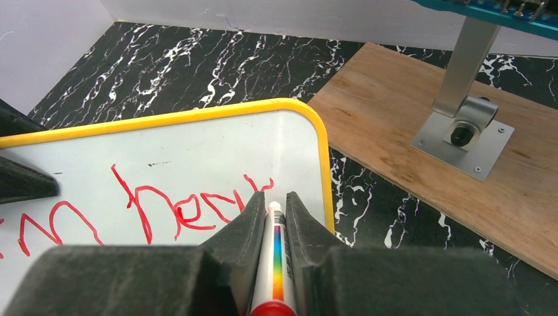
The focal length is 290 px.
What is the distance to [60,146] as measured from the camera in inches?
6.90

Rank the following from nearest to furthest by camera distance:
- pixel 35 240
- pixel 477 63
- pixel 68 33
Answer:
pixel 35 240 → pixel 477 63 → pixel 68 33

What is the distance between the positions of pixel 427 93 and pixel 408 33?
13.7cm

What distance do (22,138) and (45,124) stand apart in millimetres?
527

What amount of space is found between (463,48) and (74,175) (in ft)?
1.166

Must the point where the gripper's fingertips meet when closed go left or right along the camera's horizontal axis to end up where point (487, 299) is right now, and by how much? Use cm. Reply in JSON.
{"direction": "right", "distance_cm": 2.5}

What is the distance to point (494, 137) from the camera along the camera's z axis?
0.382 meters

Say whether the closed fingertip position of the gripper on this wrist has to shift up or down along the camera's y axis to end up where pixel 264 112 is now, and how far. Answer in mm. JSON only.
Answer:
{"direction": "up", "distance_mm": 47}

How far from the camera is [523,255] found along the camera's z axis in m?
0.313

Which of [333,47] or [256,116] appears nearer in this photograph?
[256,116]

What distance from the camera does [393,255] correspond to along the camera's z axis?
0.034 m

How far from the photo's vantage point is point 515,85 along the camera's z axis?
438 millimetres

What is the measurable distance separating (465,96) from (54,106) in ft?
2.480

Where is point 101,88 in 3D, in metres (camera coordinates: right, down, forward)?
(-0.385, -0.157, 0.611)

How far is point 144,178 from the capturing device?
0.605 ft

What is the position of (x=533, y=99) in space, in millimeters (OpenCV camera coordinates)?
(380, -92, 421)

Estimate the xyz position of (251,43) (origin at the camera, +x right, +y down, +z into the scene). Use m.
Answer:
(-0.059, -0.247, 0.599)

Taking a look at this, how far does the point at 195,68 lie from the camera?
1.932ft

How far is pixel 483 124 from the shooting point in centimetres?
33.6

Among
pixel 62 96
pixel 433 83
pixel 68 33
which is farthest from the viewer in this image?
pixel 68 33

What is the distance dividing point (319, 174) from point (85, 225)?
169 millimetres

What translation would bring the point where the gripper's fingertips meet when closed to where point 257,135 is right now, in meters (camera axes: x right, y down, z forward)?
(-0.011, -0.034, 0.022)

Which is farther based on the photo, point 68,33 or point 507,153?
point 68,33

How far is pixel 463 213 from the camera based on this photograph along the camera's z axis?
0.345 meters

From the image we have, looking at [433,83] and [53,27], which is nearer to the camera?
[433,83]

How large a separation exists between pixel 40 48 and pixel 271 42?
1.723 ft

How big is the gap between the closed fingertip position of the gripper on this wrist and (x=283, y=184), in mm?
32
